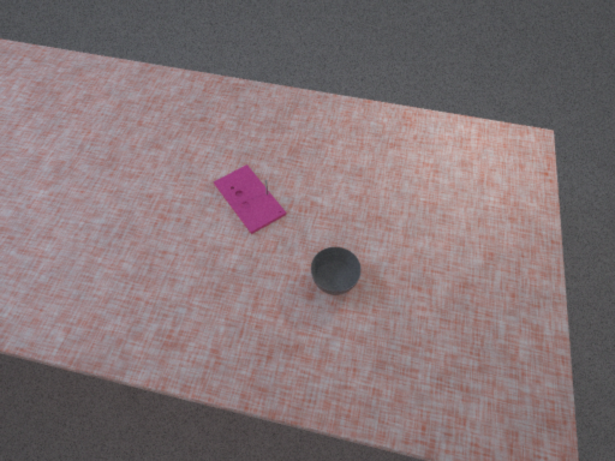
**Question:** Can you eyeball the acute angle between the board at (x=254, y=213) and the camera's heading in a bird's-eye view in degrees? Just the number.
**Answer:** 36

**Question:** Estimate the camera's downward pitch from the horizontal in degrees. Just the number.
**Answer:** 57

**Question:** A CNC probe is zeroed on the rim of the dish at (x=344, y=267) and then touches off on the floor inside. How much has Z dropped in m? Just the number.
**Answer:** 0.049

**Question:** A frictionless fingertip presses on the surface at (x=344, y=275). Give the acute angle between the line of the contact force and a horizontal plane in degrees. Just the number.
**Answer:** 90

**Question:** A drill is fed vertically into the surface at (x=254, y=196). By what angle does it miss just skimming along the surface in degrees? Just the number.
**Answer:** 89

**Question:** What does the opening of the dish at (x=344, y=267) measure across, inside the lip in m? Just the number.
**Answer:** 0.120

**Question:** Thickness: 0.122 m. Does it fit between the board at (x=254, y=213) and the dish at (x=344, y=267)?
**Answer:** Yes.

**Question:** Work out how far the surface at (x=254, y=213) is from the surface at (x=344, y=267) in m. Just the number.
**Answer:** 0.286

